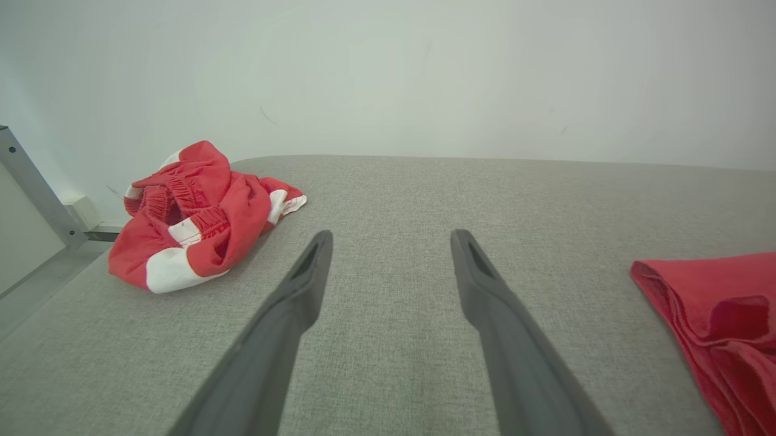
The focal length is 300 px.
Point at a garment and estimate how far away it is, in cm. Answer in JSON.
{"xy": [168, 258], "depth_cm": 20.5}
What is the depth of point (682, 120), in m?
0.519
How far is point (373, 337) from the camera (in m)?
0.187
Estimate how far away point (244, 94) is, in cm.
57.2
